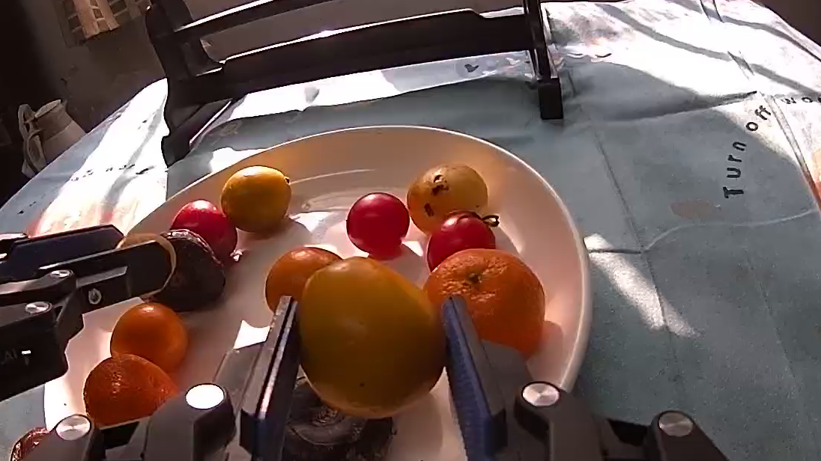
How far should the jaws open to grab the yellow fruit at (254, 199)?
4 cm.
How far apart, point to point, are the small round red tomato at (379, 219) and the yellow fruit at (254, 199)?
8 cm.
Which is at a greater distance from the camera, the small round red tomato at (379, 219) or the yellow fruit at (254, 199)?
The yellow fruit.
